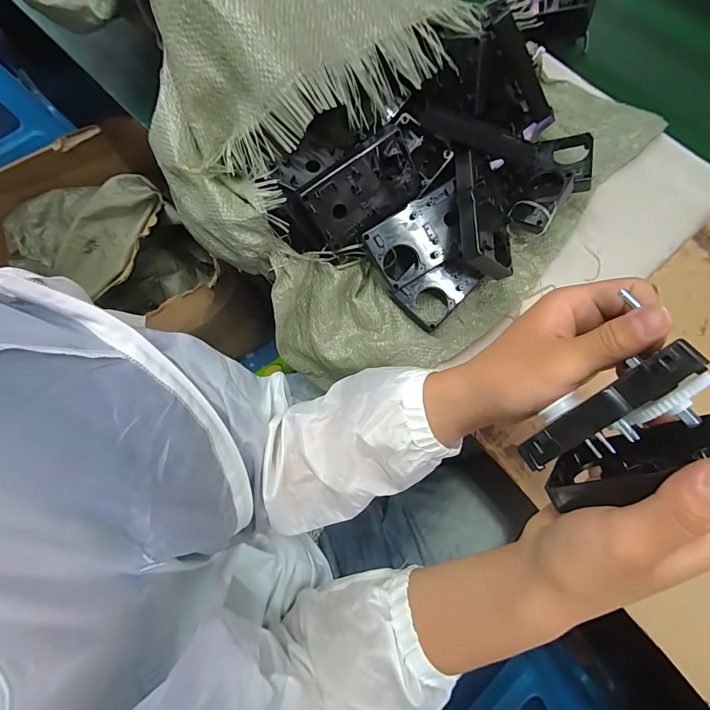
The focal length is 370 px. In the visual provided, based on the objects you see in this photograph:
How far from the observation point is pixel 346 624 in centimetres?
29.6

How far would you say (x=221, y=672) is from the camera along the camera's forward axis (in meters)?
0.212

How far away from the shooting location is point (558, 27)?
43.0cm

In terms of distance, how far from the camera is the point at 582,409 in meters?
0.195

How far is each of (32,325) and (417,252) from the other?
10.68 inches

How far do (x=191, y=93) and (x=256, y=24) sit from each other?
0.076m

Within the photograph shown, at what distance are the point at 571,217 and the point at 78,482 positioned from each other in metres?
0.463

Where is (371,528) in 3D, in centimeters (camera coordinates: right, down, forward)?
(2.2, 19.3, 42.6)

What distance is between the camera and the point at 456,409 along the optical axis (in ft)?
0.852

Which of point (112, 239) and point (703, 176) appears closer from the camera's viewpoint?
point (703, 176)

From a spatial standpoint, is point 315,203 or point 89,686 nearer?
point 89,686

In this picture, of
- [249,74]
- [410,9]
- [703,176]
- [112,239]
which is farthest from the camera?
[112,239]

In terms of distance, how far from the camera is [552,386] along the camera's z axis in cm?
20.7

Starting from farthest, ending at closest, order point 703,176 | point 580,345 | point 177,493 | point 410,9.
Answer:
point 703,176, point 410,9, point 177,493, point 580,345

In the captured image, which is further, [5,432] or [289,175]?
[289,175]

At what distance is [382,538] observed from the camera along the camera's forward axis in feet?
1.401

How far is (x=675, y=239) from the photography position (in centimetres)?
37.1

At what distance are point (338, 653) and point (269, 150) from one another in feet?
1.319

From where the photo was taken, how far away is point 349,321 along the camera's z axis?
381 mm

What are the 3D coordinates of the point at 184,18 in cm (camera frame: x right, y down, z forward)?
(-12.8, -25.5, 28.4)

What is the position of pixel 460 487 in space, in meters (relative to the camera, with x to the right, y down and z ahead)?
(0.139, 0.170, 0.483)

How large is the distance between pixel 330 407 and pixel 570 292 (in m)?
0.212

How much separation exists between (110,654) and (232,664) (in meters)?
0.062
